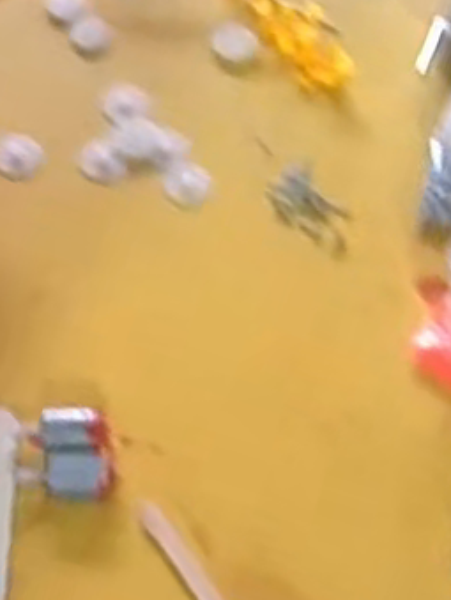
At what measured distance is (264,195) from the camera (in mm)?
505

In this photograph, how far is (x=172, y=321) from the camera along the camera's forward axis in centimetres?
47.6

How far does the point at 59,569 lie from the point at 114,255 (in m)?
0.138

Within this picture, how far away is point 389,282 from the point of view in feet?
1.602

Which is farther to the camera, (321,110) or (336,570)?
(321,110)

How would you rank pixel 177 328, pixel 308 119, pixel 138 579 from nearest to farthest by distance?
1. pixel 138 579
2. pixel 177 328
3. pixel 308 119

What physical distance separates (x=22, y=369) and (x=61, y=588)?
0.302 feet

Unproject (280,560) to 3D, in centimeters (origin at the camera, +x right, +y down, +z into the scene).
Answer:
(2.1, 10.0, 43.3)

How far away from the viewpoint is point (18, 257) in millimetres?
482

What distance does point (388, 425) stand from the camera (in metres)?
0.459

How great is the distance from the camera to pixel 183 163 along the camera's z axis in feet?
1.668

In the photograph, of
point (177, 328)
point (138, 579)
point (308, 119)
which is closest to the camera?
point (138, 579)

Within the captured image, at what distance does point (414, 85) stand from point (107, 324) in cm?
20.2

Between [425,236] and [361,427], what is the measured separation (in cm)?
9.9

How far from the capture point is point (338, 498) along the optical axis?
44.6 centimetres

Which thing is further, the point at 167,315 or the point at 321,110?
the point at 321,110

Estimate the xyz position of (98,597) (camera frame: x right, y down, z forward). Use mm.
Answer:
(-48, 111, 421)

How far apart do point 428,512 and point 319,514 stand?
4.4cm

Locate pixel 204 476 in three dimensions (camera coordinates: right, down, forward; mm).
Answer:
(-9, 71, 447)

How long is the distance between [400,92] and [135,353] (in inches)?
7.62

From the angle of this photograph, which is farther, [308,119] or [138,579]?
[308,119]

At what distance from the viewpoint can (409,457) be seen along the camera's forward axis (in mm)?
454

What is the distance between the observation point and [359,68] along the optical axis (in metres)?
0.545
